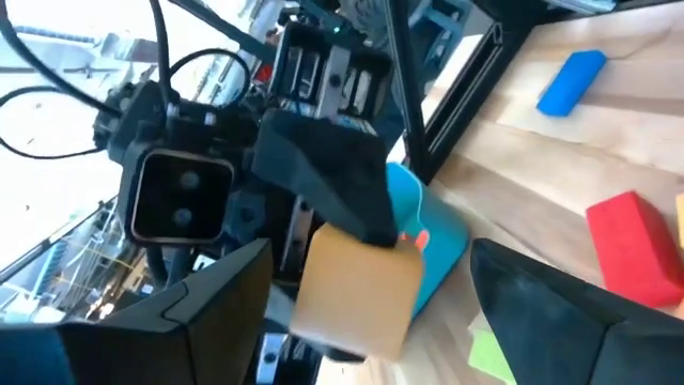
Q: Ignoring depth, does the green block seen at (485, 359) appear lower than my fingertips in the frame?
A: yes
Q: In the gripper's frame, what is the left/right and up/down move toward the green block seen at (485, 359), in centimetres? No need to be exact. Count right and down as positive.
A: (10, 15)
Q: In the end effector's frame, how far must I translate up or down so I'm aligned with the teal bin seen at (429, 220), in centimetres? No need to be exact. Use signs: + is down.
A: 8
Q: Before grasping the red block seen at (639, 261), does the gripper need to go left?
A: no
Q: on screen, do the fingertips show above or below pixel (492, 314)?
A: above
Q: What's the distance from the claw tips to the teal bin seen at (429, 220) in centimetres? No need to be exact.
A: 23
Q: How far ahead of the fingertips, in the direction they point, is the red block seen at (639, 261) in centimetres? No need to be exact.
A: 7
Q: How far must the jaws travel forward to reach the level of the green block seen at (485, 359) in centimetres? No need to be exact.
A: 11
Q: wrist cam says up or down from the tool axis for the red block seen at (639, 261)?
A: down
